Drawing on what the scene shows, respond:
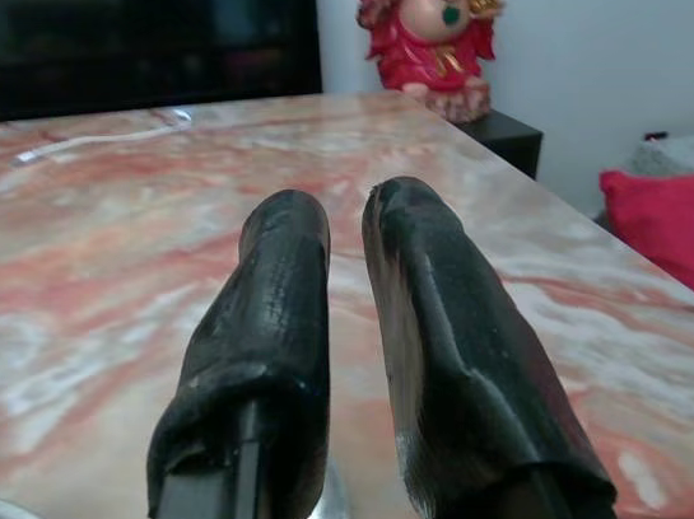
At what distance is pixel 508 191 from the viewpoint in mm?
471

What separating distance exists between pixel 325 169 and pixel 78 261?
0.247 m

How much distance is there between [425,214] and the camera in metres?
0.083

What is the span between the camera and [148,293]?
33.4 cm

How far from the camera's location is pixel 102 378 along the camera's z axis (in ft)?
0.866

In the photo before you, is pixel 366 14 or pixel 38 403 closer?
pixel 38 403

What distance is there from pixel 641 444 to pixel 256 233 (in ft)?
0.716

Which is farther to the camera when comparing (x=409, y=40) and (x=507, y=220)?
(x=409, y=40)

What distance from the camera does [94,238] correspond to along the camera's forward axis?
0.404 metres

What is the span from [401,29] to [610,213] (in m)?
0.643

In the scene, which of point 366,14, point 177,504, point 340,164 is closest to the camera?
point 177,504

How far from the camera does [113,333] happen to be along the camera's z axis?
0.297m

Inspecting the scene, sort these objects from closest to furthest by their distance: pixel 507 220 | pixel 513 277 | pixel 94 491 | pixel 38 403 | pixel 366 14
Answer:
pixel 94 491, pixel 38 403, pixel 513 277, pixel 507 220, pixel 366 14

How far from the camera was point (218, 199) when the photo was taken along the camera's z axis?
0.464m

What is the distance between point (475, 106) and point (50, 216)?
102.4 centimetres

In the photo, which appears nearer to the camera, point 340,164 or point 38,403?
point 38,403

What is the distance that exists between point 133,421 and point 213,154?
39.4cm

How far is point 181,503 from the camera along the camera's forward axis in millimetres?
64

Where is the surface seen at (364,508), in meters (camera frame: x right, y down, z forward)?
(0.007, 0.094, 0.194)

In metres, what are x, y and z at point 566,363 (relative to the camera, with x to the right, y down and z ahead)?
(0.114, 0.054, 0.271)

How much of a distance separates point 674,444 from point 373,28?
1.119 m

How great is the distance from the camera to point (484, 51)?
4.130 ft

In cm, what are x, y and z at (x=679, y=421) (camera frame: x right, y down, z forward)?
(15.1, 7.4, 23.7)
